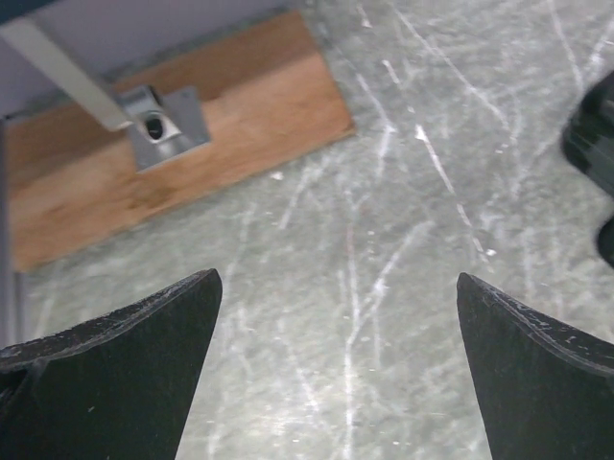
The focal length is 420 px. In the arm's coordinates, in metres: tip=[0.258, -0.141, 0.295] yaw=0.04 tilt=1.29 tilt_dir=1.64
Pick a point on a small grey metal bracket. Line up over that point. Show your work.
Small grey metal bracket: pixel (161, 125)
Where the gripper would land: (378, 362)
Gap right in the image ≈ -0.248 m
Gap up in the image ≈ 0.262 m
Image right, in the arm's axes = (cos(yaw), sin(yaw)) = (cos(0.04), sin(0.04)) = (0.999, 0.040)
Image up, in the arm's axes = (-sin(yaw), cos(yaw)) = (-0.040, 0.999)
Move = gap right × image right + gap up × image up = -0.248 × (0.999, 0.040) + 0.262 × (-0.040, 0.999) = (-0.258, 0.252) m
New position = tip + move = (0.258, -0.141) + (-0.258, 0.252) = (0.000, 0.111) m
Length of the move = √((-0.258)² + 0.252²) = 0.361 m
Lined up to begin with (within 0.02 m)? 0.361 ≥ 0.02, so no
